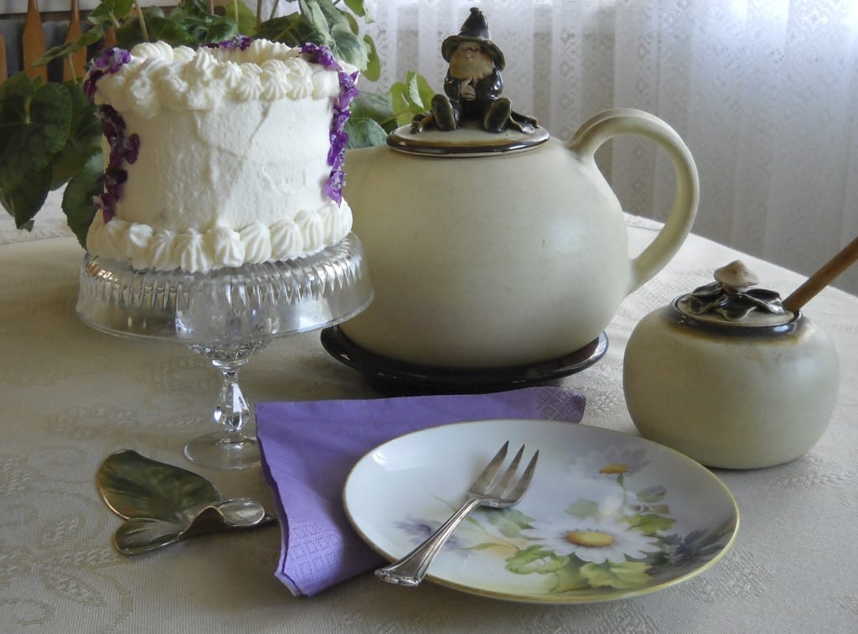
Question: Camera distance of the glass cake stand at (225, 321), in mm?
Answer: 743 millimeters.

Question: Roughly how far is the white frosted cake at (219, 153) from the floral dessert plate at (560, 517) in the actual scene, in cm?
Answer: 24.6 centimeters.

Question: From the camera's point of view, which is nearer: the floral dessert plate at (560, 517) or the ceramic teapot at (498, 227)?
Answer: The floral dessert plate.

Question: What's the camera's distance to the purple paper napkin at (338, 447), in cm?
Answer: 75.3 centimeters.

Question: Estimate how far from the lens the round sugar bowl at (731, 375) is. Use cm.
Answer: 73.3 centimeters.

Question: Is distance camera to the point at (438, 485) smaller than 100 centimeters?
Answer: Yes.

